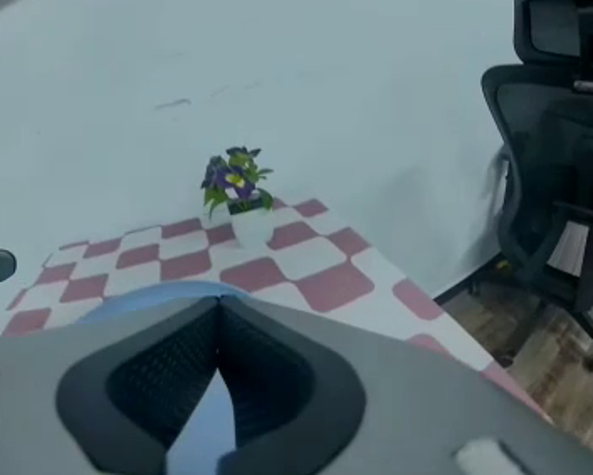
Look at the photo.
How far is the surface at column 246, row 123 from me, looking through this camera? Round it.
Around 48 centimetres.
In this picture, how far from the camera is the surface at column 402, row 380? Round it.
It's about 6 centimetres away.
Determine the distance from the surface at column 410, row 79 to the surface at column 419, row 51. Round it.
It's about 9 centimetres.
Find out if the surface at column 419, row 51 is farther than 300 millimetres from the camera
Yes
